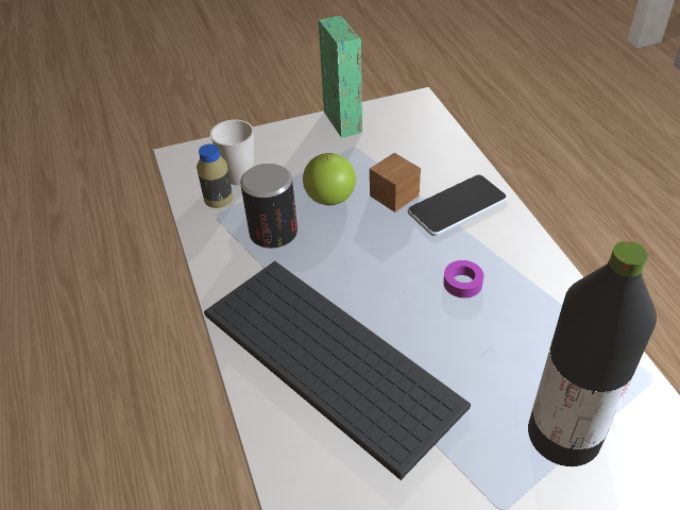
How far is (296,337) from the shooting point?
0.95 meters

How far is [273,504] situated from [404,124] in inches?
28.98

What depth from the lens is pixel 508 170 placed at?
2.39 m

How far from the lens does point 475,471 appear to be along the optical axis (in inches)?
32.57

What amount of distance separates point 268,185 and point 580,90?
2035mm

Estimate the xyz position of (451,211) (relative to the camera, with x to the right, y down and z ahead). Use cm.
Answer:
(17.4, -6.7, 112.3)

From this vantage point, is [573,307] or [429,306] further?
[429,306]

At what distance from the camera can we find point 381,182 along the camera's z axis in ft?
3.68

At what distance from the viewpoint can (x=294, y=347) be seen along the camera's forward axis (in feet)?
3.09

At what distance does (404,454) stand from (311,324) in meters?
0.22

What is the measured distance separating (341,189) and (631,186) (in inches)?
60.64

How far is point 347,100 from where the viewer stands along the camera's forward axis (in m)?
1.23

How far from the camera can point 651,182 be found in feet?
7.63

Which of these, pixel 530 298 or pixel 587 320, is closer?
pixel 587 320

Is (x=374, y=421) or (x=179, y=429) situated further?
(x=179, y=429)

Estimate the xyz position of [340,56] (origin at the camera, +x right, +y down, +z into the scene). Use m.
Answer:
(0.001, -0.320, 1.166)

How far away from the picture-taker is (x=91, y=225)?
7.445ft
